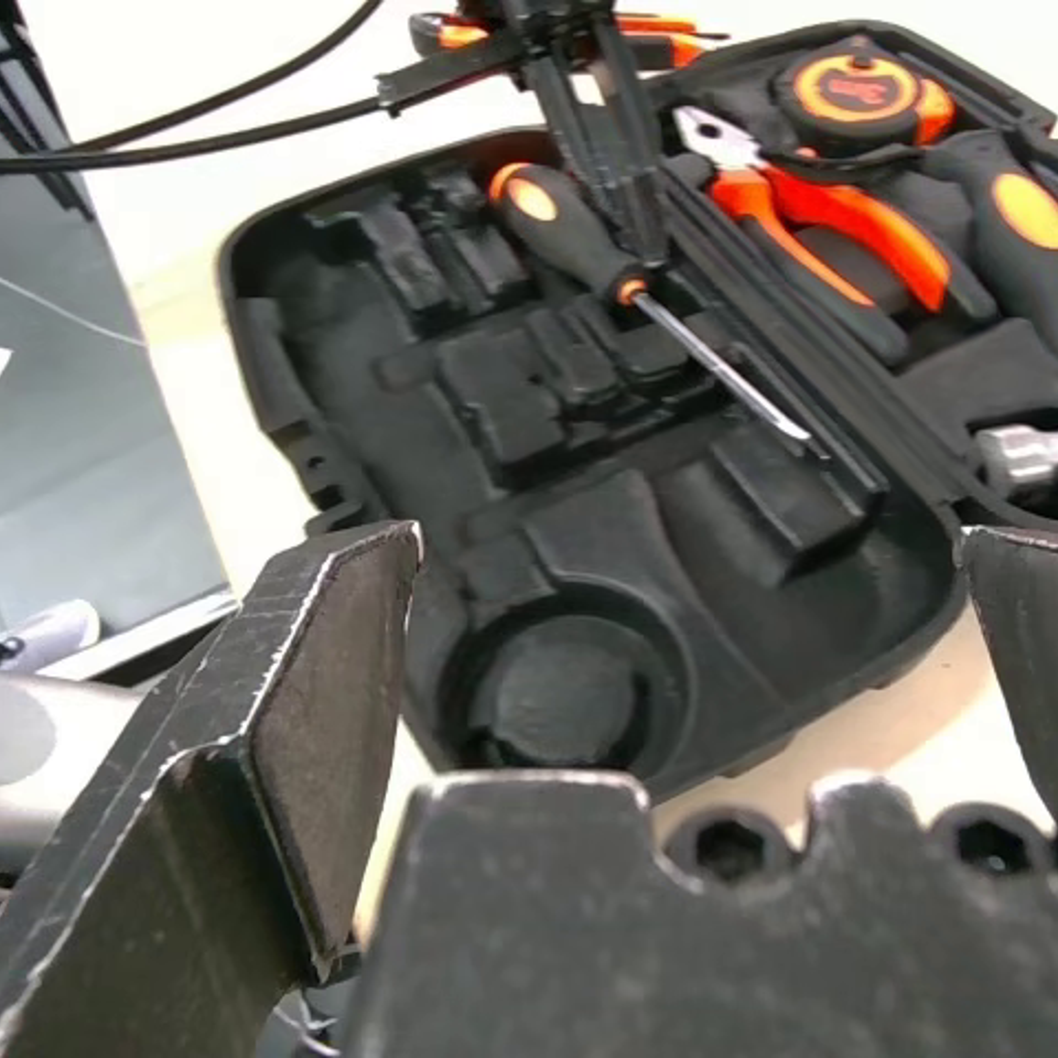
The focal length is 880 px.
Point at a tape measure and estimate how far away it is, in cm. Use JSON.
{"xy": [851, 100], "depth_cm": 32.2}
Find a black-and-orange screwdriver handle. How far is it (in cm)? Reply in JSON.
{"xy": [1037, 263], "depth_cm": 26.6}
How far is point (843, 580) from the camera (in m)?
0.229
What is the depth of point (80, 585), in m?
1.157
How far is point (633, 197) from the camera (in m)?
0.280
